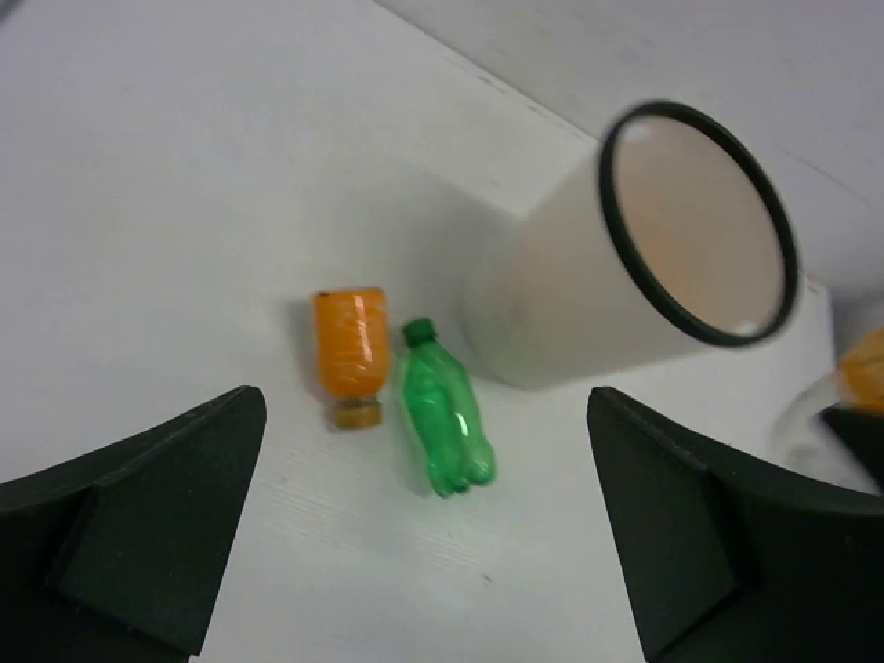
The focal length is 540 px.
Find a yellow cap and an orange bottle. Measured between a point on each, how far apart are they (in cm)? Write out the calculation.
Yellow cap: pixel (351, 415), depth ≈ 44.4 cm
Orange bottle: pixel (351, 316), depth ≈ 43.6 cm
Difference in the image plane ≈ 8.0 cm
Depth difference = 44.4 − 43.6 = 0.8 cm
Straight-line distance = √(difference in the image plane² + depth difference²) = √(8.0² + 0.8²) = 8.0 cm
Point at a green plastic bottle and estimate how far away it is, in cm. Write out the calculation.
Position in the image: (437, 397)
Edge pixels: (412, 322), (467, 487)
Apparent span = √((467 − 412)² + (487 − 322)²) = 174 px
Actual span ≈ 15.3 cm
Depth = focal length × actual span ÷ apparent span = 540 × 15.3 ÷ 174 = 47.5 cm
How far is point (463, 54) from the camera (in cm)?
67.2
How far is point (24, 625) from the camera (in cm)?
6.9
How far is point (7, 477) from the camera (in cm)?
36.4
